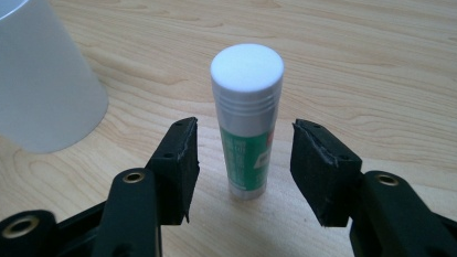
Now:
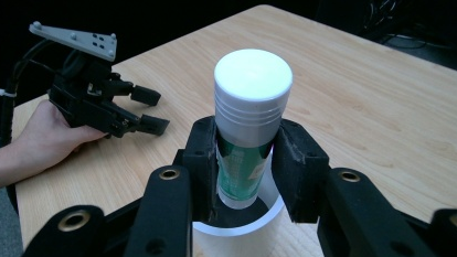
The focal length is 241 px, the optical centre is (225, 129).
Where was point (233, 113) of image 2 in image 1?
moved
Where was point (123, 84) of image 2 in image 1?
out of view
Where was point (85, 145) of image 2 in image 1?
out of view
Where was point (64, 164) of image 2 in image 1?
out of view
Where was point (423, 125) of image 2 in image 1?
out of view
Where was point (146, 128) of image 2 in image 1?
moved
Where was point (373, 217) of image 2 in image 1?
on the gripper
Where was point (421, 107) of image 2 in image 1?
out of view
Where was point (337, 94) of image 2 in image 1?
out of view
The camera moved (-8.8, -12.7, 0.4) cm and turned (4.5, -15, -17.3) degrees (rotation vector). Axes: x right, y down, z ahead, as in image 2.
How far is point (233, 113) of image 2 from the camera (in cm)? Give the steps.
In image 1: it moved, so can't triangulate
Depth ≈ 7.7 cm
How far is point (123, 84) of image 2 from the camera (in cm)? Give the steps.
In image 1: out of view, so can't triangulate
Depth ≈ 33.6 cm
